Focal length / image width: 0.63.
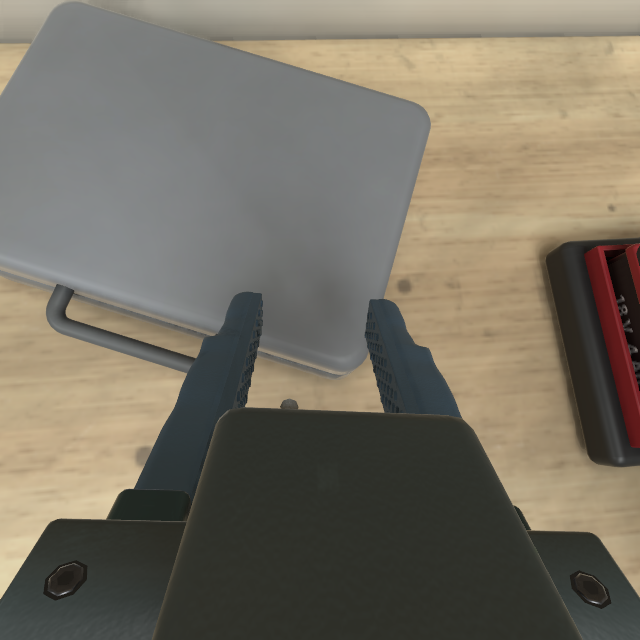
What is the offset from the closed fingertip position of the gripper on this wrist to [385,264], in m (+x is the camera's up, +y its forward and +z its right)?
(0.031, 0.081, 0.041)

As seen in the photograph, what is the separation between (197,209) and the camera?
0.822 feet

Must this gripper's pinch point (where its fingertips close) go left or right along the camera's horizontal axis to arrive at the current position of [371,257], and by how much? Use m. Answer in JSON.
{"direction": "right", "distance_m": 0.033}

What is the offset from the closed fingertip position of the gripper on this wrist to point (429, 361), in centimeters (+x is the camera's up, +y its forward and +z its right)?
(-1.5, -4.4, 3.5)

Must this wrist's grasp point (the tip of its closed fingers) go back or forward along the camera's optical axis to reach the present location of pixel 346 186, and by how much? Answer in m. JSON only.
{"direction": "forward", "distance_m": 0.092}

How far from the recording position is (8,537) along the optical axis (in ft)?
0.87

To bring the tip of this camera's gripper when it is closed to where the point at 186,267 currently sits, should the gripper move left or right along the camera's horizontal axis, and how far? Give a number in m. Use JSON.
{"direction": "left", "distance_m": 0.075}

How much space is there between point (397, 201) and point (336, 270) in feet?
0.20

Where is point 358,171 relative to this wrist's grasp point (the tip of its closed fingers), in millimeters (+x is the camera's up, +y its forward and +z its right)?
(92, 95, 26)

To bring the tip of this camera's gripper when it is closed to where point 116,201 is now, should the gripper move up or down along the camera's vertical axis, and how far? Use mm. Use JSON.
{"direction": "up", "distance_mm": 69}

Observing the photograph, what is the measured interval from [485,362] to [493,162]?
173 millimetres

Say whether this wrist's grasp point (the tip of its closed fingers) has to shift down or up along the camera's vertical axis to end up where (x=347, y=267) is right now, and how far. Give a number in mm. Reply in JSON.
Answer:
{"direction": "up", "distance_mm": 29}

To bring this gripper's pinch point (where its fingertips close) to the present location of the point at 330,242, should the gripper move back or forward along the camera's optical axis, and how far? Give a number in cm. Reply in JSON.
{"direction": "forward", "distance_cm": 8.2}

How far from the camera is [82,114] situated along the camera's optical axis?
26.1cm

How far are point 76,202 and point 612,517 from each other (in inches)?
16.10

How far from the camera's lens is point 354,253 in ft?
0.82

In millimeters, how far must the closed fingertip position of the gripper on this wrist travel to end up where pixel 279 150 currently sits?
144

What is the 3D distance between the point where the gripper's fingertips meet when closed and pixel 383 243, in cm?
10.3

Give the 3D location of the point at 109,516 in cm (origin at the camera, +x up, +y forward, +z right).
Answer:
(-3.2, 6.8, -3.5)

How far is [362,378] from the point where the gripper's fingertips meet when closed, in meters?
0.15
